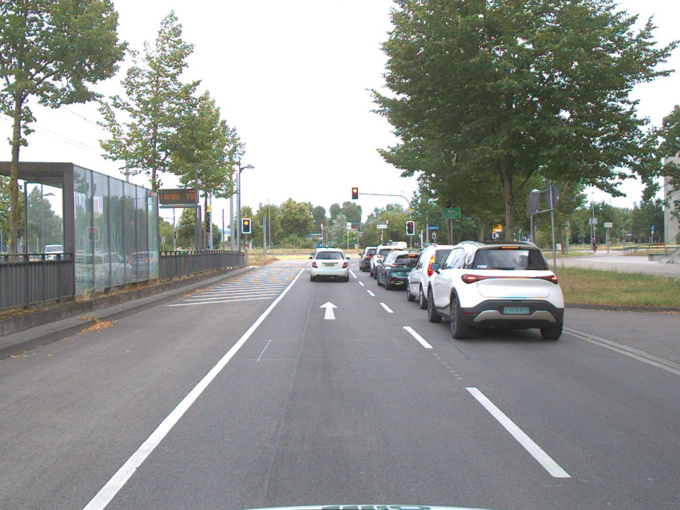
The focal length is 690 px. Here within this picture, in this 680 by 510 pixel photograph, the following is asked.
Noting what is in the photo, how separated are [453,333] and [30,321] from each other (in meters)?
7.28

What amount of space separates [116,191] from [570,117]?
45.4 ft

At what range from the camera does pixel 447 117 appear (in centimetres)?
2258

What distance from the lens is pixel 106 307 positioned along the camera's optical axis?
51.0 ft

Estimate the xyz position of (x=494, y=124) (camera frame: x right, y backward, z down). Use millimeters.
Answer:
(5225, -23283, -4233)

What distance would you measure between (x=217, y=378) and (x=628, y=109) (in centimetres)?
1915

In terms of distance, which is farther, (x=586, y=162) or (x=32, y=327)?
(x=586, y=162)

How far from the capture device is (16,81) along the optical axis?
12380 mm

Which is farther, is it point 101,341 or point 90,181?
point 90,181

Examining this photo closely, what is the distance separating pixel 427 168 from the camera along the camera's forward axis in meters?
30.6

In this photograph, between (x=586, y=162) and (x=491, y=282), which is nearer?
(x=491, y=282)

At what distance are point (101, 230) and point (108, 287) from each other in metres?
1.41

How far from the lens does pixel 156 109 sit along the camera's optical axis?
862 inches

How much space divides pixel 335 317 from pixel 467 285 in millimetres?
4445

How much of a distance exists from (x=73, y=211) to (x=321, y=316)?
5.56m

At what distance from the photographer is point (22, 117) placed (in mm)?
12174

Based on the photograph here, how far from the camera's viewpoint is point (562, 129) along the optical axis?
65.7 feet

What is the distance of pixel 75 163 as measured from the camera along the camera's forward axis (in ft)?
46.2

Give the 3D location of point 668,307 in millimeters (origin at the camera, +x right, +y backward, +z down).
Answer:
(7820, -16351, 1178)

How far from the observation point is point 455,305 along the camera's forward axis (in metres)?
12.0

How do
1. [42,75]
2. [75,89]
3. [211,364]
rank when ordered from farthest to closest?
1. [75,89]
2. [42,75]
3. [211,364]

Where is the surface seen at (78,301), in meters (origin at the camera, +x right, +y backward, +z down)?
(-5.33, -14.00, 0.91)

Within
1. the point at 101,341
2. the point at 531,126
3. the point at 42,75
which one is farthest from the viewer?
the point at 531,126
